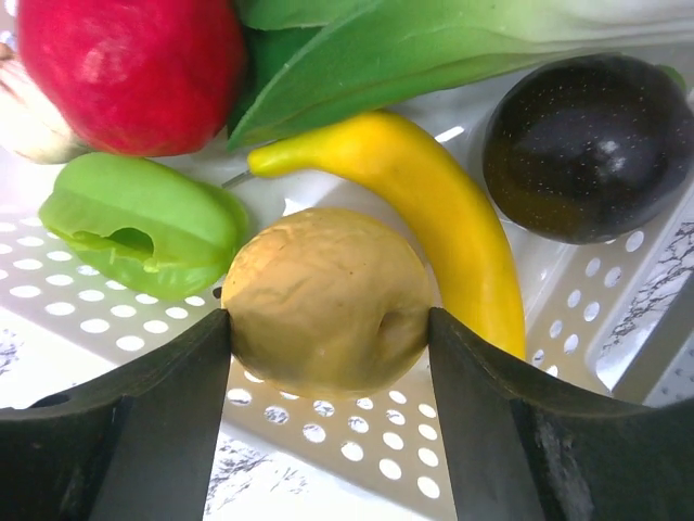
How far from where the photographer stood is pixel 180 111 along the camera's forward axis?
0.137 metres

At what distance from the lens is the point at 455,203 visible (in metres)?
0.160

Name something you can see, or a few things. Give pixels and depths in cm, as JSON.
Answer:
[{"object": "green pepper", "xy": [141, 223], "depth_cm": 16.3}]

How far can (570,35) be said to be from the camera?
108 mm

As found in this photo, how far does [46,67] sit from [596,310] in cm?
20.4

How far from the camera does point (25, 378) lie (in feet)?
0.819

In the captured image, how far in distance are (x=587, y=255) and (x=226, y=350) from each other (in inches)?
5.98

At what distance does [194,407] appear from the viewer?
0.337 feet

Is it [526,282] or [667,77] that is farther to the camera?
[526,282]

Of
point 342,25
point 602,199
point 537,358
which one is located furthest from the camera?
point 537,358

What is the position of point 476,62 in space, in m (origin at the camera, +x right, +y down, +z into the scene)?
(0.037, -0.058, 0.122)

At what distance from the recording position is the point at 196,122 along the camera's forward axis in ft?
0.466

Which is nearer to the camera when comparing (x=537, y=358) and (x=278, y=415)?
(x=278, y=415)

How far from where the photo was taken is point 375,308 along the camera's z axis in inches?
4.83

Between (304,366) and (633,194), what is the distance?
4.61 inches

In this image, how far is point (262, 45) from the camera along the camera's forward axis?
0.484 ft

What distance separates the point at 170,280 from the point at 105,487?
11.0 cm

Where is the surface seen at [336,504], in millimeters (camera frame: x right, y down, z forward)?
(-7, 136, 239)
